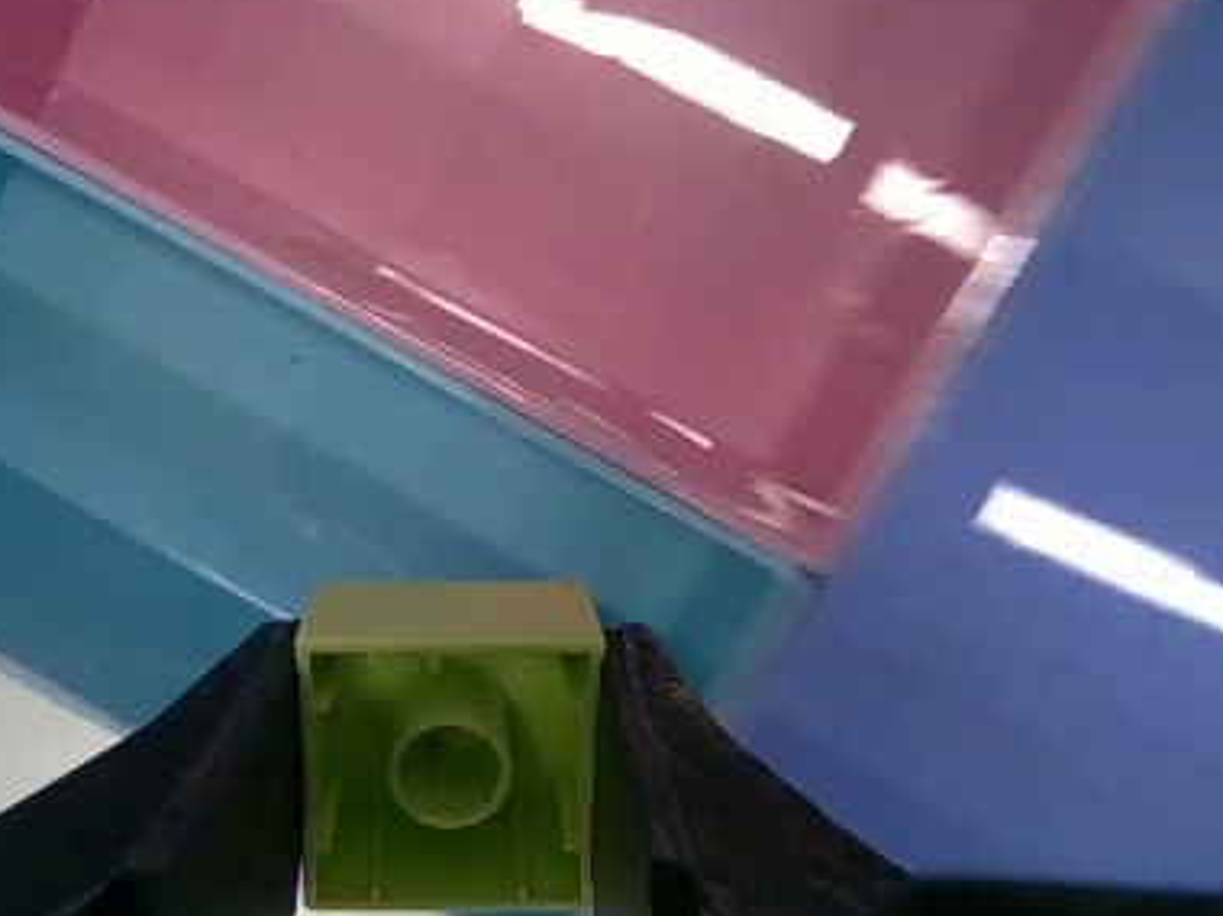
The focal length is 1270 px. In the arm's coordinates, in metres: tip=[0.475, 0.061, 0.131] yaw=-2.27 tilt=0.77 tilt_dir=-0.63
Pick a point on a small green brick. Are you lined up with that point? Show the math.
Small green brick: at (450, 695)
Spot straight below the gripper: (437, 656)
Offset right in the picture ≈ 0.003 m
Offset up in the picture ≈ 0.001 m
Picture right, in the arm's axes = (cos(yaw), sin(yaw)) = (cos(-2.27), sin(-2.27)) = (-0.644, -0.765)
Picture up, in the arm's axes = (-sin(yaw), cos(yaw)) = (0.765, -0.644)
Move = offset right * picture right + offset up * picture up = 0.003 * (-0.644, -0.765) + 0.001 * (0.765, -0.644) = (-0.001, -0.003) m
Target = tip + move = (0.475, 0.061) + (-0.001, -0.003) = (0.474, 0.058) m
Length of the move = sqrt((-0.001)^2 + (-0.003)^2) = 0.003 m
Lined up (within 0.02 m)? 0.003 < 0.02, so yes
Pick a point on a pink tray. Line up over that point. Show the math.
Pink tray: at (650, 88)
Spot straight below the gripper: (437, 656)
Offset right in the picture ≈ 0.029 m
Offset up in the picture ≈ 0.086 m
Picture right, in the arm's axes = (cos(yaw), sin(yaw)) = (cos(-2.27), sin(-2.27)) = (-0.644, -0.765)
Picture up, in the arm's axes = (-sin(yaw), cos(yaw)) = (0.765, -0.644)
Move = offset right * picture right + offset up * picture up = 0.029 * (-0.644, -0.765) + 0.086 * (0.765, -0.644) = (0.047, -0.078) m
Target = tip + move = (0.475, 0.061) + (0.047, -0.078) = (0.522, -0.017) m
Length of the move = sqrt(0.047^2 + (-0.078)^2) = 0.091 m
Lined up before the move (within 0.02 m)? 0.091 >= 0.02, so no
